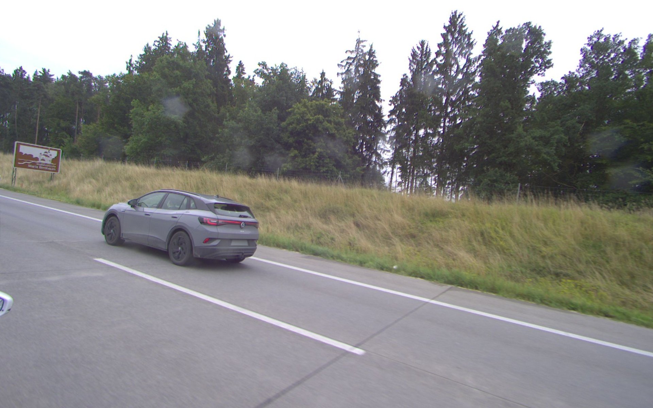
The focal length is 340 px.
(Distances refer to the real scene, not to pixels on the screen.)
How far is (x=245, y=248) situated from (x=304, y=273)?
8.26 ft

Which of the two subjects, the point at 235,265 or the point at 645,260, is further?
the point at 645,260

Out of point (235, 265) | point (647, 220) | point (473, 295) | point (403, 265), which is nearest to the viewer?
point (235, 265)

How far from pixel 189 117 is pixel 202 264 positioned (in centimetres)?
4223

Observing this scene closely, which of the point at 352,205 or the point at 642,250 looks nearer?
the point at 642,250

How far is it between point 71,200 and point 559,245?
99.1ft

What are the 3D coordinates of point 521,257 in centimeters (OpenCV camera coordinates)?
(784, 174, 1357)

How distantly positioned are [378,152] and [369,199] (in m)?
30.8

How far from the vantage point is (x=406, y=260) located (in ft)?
38.4

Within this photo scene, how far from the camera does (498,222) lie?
15.5 m

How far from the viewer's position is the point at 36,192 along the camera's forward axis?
28.8 metres

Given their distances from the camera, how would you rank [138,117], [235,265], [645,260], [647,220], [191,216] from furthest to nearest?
[138,117]
[647,220]
[645,260]
[191,216]
[235,265]

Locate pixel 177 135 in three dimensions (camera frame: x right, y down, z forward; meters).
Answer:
(-20.49, -10.10, 45.58)

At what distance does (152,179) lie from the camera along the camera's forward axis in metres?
29.1

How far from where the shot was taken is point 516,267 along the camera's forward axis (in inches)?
501

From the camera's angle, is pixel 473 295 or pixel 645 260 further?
pixel 645 260

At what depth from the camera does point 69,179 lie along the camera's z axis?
34.4 m

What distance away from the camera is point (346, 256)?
12.7 m

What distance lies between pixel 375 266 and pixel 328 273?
11.1ft

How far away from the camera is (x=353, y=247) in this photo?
15704 millimetres

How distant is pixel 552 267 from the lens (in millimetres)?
12709

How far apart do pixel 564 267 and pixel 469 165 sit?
2703cm

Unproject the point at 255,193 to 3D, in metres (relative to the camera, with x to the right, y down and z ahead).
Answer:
(-4.84, -1.28, 22.57)
